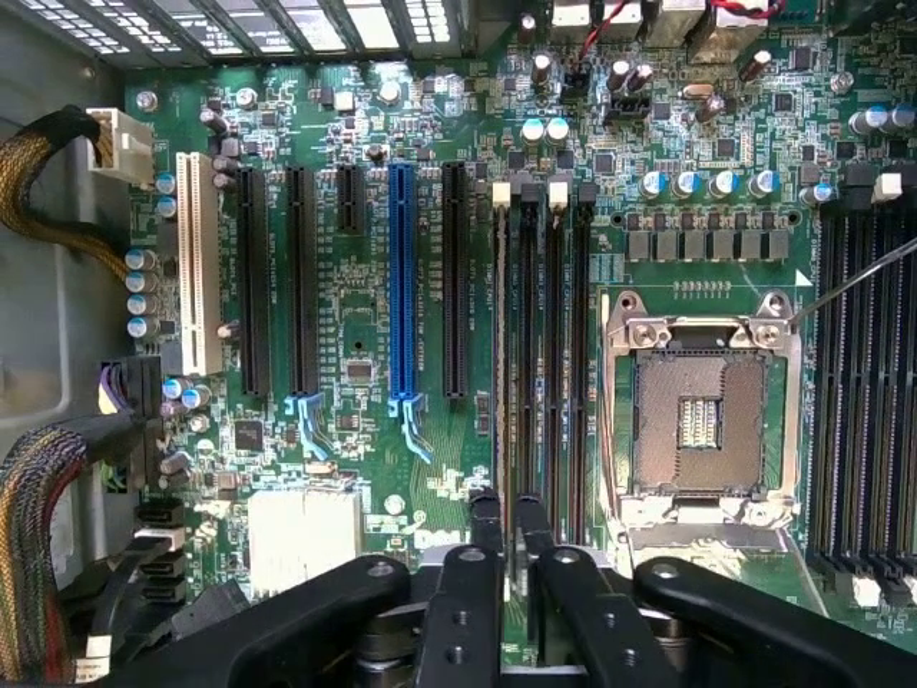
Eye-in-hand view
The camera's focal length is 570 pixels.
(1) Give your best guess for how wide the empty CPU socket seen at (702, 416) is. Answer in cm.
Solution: I'd say 4.9 cm.
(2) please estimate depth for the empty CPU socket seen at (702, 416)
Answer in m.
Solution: The camera is 0.220 m from the empty CPU socket seen at (702, 416).
